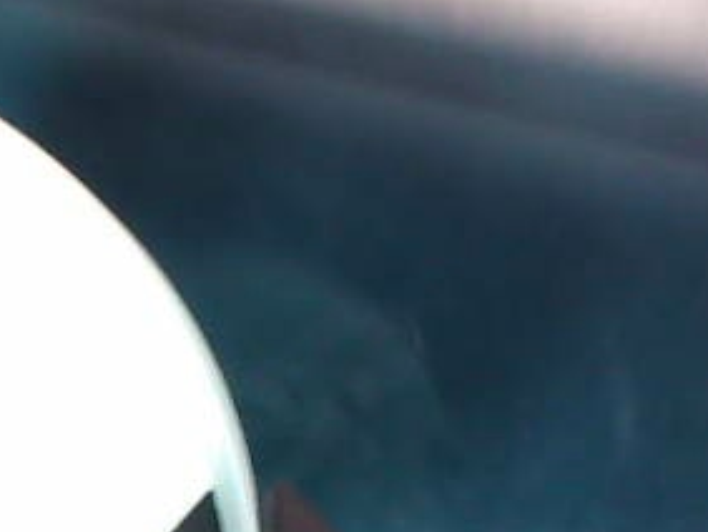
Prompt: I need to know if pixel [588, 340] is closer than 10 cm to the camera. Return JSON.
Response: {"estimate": false}

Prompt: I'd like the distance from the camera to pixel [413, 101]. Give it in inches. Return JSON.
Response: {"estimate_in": 8.5}

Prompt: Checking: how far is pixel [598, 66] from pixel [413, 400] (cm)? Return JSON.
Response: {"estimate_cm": 7.0}

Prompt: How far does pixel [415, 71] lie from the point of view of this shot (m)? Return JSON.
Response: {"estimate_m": 0.216}

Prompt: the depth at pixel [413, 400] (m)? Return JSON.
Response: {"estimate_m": 0.212}

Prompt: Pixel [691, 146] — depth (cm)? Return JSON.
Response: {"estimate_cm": 20.8}

